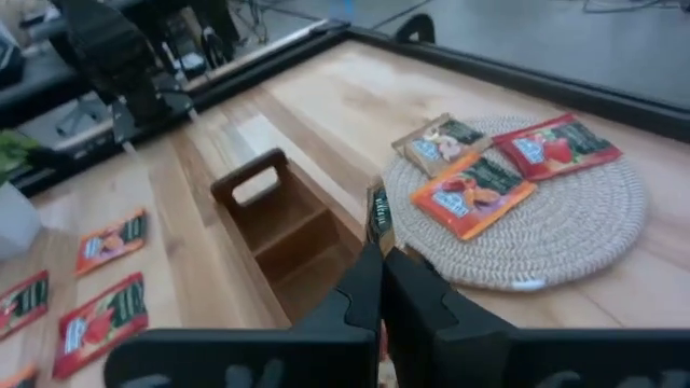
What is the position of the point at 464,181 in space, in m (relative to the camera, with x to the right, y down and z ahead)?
(0.097, -0.012, 0.290)

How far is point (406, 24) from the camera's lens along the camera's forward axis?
1.717 feet

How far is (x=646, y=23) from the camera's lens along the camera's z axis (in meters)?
2.068

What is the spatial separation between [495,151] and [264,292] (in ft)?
0.761

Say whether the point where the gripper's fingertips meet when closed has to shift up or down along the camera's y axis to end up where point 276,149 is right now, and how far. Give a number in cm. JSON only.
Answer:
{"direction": "up", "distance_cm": 5.9}

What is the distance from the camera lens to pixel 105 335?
0.916ft

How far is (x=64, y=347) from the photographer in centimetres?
28.1

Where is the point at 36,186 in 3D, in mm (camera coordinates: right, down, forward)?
(-447, -13, 500)

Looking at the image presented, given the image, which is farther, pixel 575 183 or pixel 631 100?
pixel 631 100

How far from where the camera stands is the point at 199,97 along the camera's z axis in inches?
22.58

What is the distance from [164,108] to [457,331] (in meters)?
0.594

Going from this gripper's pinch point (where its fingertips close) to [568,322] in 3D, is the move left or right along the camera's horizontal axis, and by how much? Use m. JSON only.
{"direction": "right", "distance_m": 0.120}

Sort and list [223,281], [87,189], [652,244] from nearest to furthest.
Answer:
1. [652,244]
2. [223,281]
3. [87,189]

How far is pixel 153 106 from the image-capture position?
1.753 feet

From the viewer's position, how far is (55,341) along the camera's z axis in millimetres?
294

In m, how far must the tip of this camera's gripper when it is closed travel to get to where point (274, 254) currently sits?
0.156

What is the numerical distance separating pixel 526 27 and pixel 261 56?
246.5cm

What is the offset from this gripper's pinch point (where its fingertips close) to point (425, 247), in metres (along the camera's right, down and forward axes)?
(0.047, 0.019, 0.149)

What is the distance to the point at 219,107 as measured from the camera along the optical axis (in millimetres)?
570

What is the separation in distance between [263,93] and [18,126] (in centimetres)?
61.5

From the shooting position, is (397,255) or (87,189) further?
(87,189)

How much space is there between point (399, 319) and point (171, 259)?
1.019 ft

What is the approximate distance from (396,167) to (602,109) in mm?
196

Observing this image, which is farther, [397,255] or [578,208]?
[578,208]

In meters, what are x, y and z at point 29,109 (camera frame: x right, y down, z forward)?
(-0.688, -0.188, 0.754)

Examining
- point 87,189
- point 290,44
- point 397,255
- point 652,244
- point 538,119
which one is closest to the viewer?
point 397,255

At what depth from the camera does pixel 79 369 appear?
26.6cm
